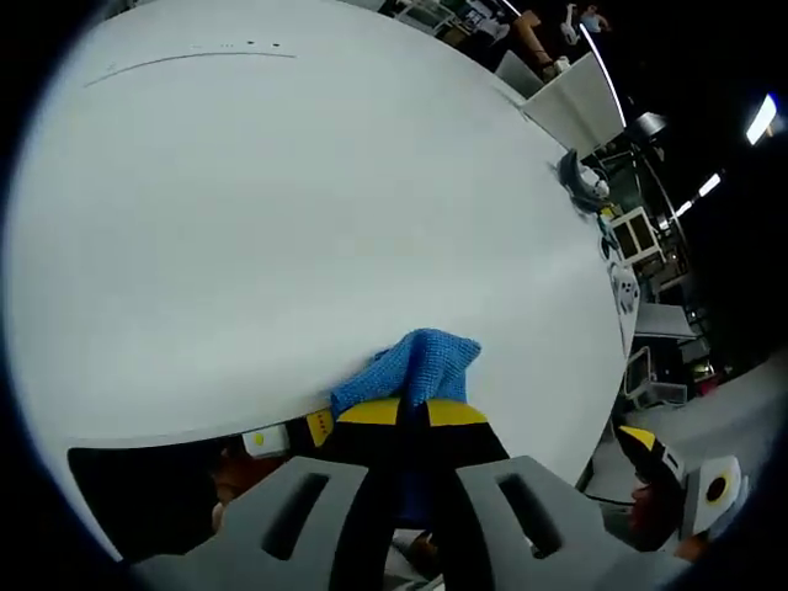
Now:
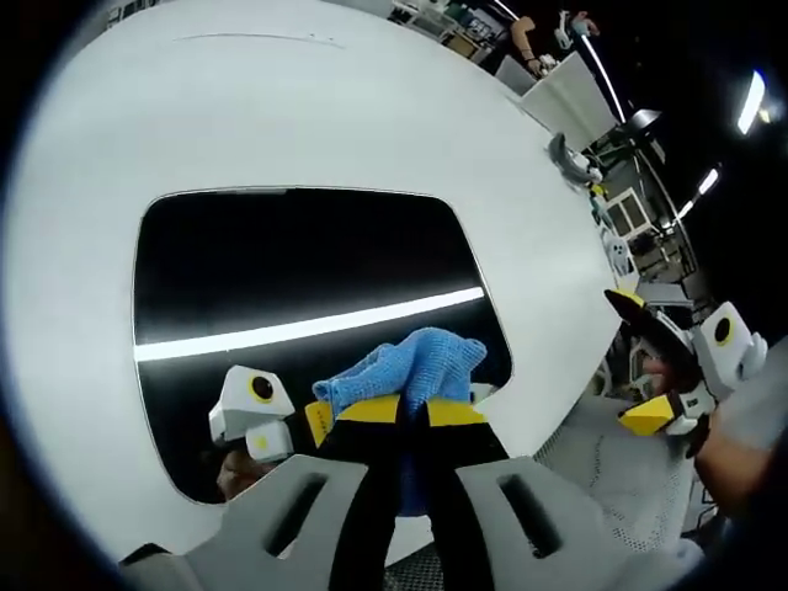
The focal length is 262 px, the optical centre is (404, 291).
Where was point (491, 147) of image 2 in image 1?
[496, 195]
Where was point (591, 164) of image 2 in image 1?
[599, 178]
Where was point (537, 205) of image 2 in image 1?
[548, 277]
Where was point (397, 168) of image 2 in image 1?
[337, 328]
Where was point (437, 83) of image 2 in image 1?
[425, 94]
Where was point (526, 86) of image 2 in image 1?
[529, 85]
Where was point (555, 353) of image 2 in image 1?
hidden
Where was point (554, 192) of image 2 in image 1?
[566, 237]
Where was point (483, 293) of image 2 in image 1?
hidden
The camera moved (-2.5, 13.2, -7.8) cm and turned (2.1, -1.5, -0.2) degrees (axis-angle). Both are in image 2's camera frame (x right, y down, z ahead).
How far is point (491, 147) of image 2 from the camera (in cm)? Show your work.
Same point in image 1: (496, 195)
Lens distortion: too large to triangulate
Depth by eye ≈ 36.3 cm
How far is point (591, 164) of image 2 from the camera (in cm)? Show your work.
Same point in image 1: (599, 178)
Lens distortion: too large to triangulate
Depth by eye ≈ 81.3 cm
